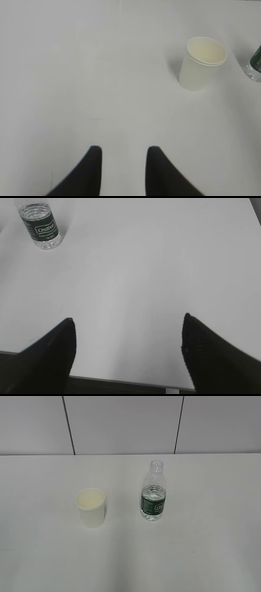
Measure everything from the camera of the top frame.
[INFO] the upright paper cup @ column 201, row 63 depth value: 42 cm.
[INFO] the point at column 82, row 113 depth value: 41 cm.
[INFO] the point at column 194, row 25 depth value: 62 cm.
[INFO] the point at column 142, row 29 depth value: 59 cm.
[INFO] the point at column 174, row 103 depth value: 45 cm.
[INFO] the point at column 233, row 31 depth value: 63 cm.
